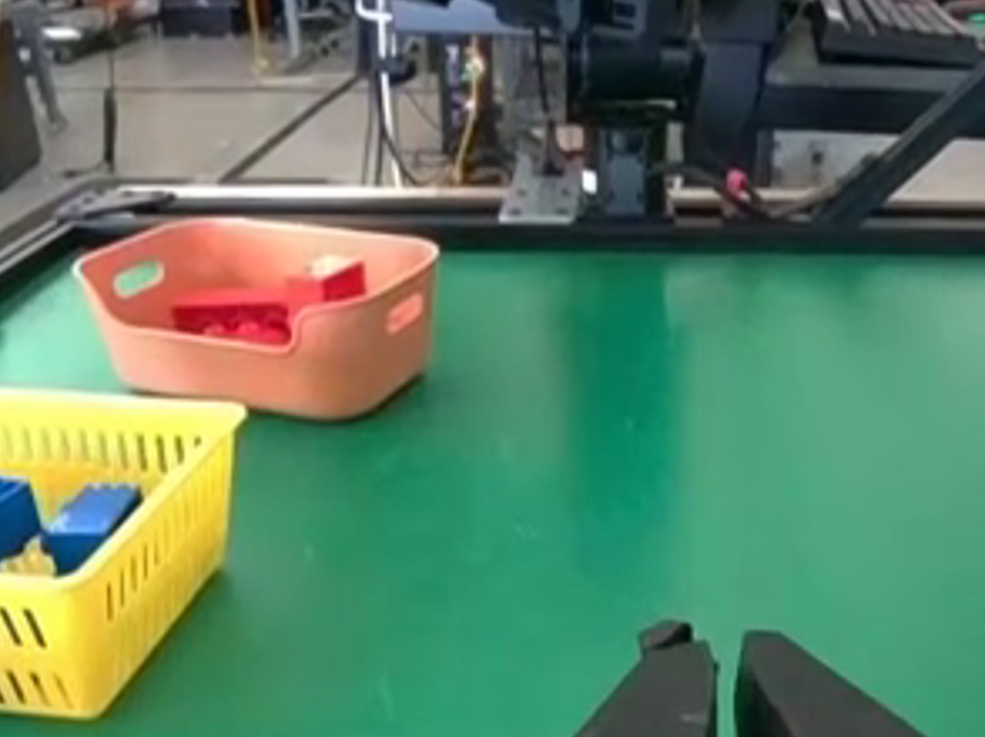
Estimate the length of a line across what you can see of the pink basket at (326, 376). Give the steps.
True size ~ 16.1 cm
Edge pixels: (92, 301), (429, 333)
Size in pixels = sqrt((429 - 92)**2 + (333 - 301)**2) = 339 px
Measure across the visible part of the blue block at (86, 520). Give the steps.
True size ~ 3.3 cm
Edge pixels: (52, 555), (121, 486)
Size in pixels = sqrt((121 - 52)**2 + (555 - 486)**2) = 98 px
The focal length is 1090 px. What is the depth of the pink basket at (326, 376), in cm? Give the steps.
Depth = focal length * true size / size in pixels = 1090 * 16.1 / 339 = 51.8 cm
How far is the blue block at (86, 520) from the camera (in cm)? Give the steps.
Depth = focal length * true size / size in pixels = 1090 * 3.3 / 98 = 36.7 cm
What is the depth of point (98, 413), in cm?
38.2
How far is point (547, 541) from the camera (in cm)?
41.9
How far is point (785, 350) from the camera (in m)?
0.597
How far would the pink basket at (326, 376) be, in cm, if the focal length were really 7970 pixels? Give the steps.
Depth = focal length * true size / size in pixels = 7970 * 16.1 / 339 = 378.5 cm
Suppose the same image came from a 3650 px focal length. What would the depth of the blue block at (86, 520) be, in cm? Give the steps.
Depth = focal length * true size / size in pixels = 3650 * 3.3 / 98 = 122.9 cm
